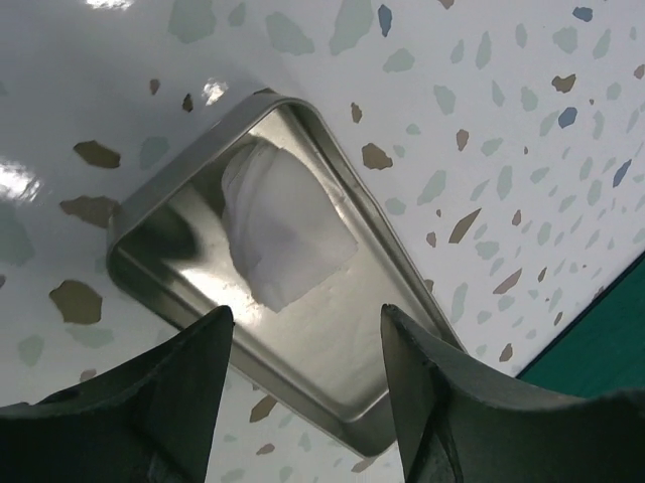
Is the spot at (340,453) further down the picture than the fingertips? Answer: yes
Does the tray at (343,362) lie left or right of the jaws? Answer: right
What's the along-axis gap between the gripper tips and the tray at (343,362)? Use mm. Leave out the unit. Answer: 21
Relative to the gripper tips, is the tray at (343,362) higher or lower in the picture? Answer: lower
